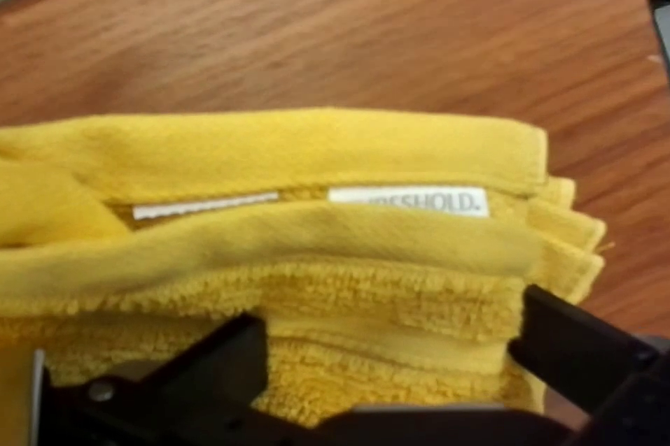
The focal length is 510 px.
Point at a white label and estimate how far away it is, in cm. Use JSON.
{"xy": [462, 200], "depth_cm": 12.9}
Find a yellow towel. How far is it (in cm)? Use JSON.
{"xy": [29, 259], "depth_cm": 11.4}
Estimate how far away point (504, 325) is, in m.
0.133
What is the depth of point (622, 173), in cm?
16.5
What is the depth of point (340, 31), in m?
0.145
